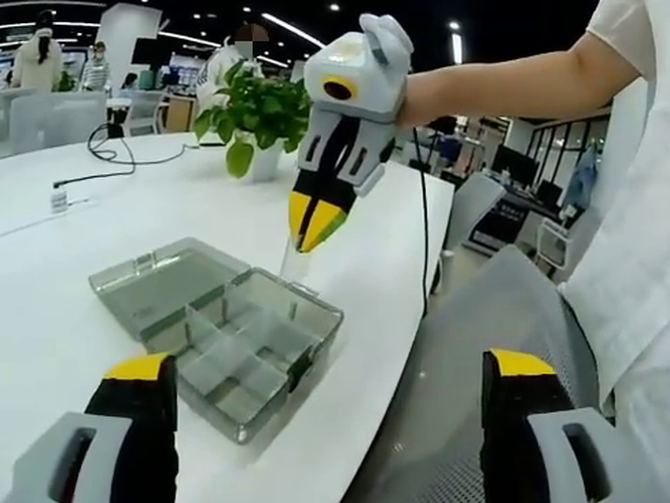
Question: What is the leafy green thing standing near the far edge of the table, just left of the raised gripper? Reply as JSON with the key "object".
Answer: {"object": "plant"}

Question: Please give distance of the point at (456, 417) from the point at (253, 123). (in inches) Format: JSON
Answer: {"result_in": 26.9}

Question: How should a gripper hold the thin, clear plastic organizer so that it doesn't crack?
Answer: Gently, by its outer walls

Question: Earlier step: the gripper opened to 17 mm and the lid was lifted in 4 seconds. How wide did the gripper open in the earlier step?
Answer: 17 mm

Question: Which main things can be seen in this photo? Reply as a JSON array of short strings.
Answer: ["compartment box", "table", "green plant", "handheld gripper", "arm", "black cable", "chairs", "people"]

